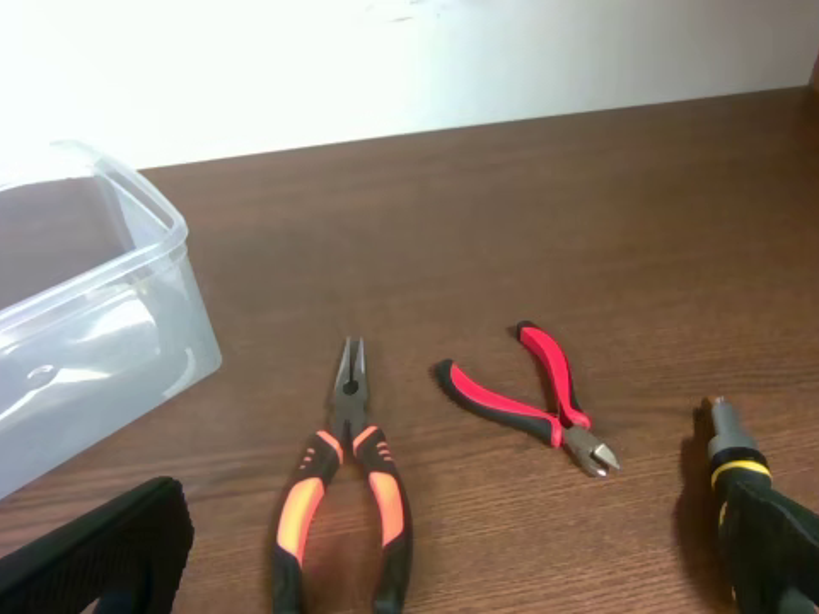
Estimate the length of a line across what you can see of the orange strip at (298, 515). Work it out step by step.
Physical span ≈ 3.3 cm
Edge pixels: (287, 552), (310, 478)
Apparent span = sqrt((310 - 287)^2 + (552 - 478)^2) = 77 px
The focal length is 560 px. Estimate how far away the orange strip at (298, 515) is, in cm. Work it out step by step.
Distance from the camera = focal length * physical span / apparent span = 560 * 3.3 / 77 = 24.0 cm
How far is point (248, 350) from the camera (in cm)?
35.3
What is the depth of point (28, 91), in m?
0.515
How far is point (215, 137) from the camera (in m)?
0.574
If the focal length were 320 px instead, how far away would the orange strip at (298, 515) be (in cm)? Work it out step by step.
Distance from the camera = focal length * physical span / apparent span = 320 * 3.3 / 77 = 13.7 cm
